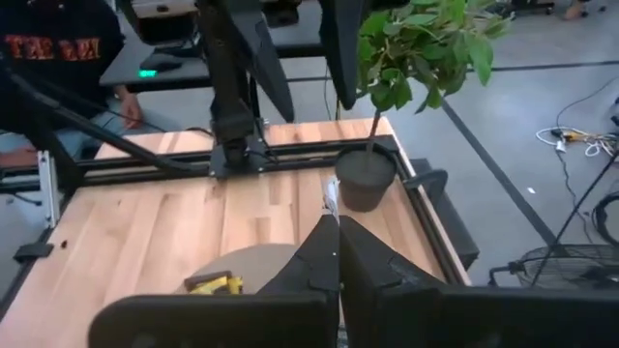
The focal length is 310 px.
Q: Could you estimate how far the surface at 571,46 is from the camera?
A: 10.7 feet.
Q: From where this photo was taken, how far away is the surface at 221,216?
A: 2.1 feet.
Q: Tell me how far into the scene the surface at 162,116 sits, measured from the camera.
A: 6.6 feet.
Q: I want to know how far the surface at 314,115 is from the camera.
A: 7.6 feet.
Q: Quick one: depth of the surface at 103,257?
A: 1.9 feet.
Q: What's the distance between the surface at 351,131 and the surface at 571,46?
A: 12.6 feet.
